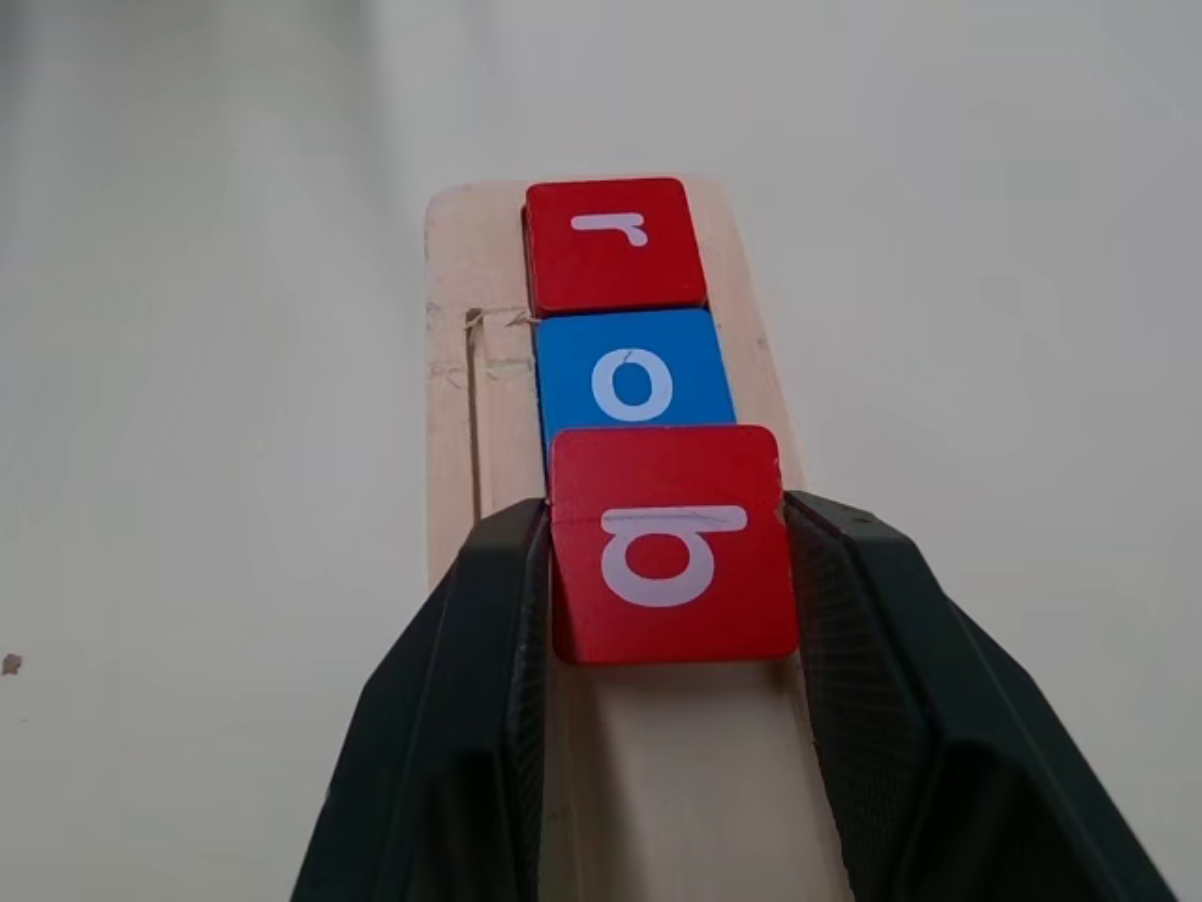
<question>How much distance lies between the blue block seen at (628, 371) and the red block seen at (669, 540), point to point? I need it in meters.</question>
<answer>0.039m</answer>
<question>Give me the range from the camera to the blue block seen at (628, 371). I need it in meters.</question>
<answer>0.126m</answer>
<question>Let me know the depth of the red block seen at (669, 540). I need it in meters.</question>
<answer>0.097m</answer>
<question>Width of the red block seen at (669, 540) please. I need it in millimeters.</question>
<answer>31mm</answer>
